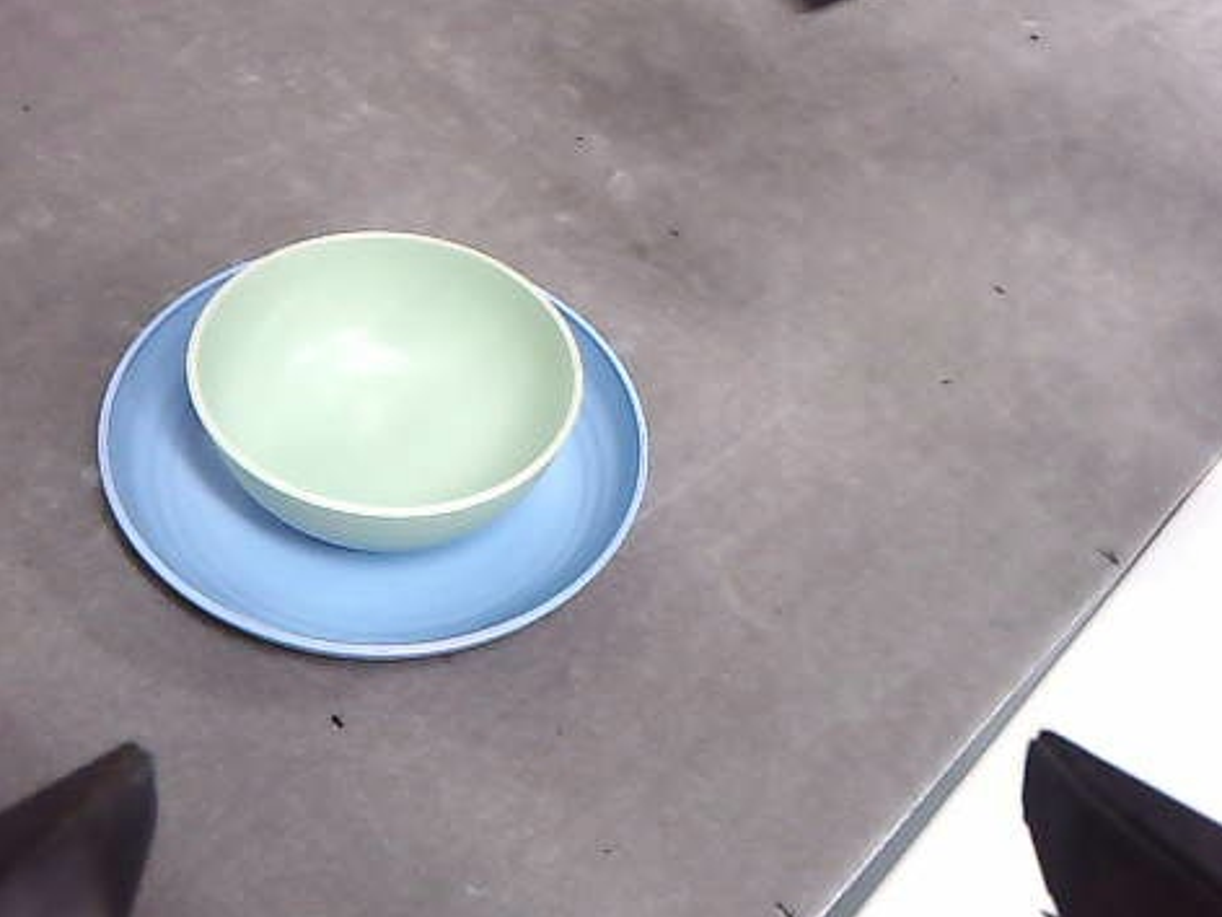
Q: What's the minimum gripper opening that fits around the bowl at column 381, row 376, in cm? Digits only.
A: 13.2
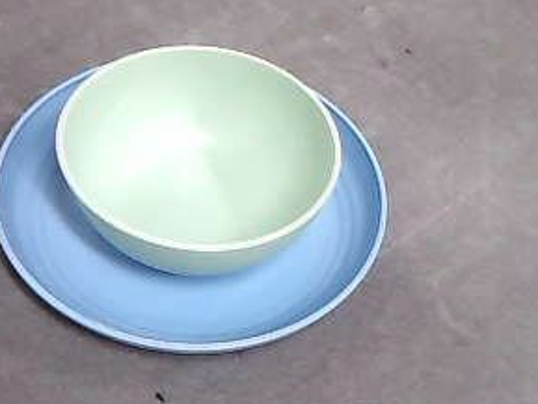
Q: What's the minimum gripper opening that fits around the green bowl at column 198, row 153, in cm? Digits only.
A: 13.4
